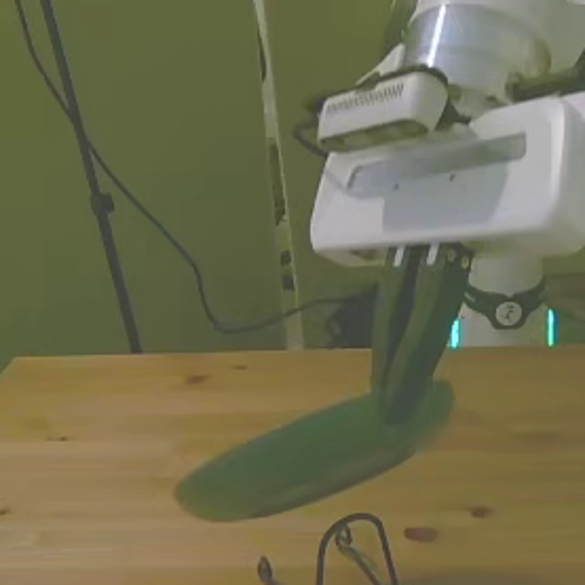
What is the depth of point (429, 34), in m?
0.450
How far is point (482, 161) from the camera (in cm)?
43.3
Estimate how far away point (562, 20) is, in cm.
53.9
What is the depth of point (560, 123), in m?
0.400
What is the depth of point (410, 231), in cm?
46.4
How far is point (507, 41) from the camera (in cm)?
44.2
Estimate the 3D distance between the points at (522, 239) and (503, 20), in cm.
11.9
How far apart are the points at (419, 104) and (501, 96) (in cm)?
4.8
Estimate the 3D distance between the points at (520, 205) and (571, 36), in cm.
20.3
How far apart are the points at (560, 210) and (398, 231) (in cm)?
10.9
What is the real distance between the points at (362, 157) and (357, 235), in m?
0.056
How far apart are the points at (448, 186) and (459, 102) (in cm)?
4.8
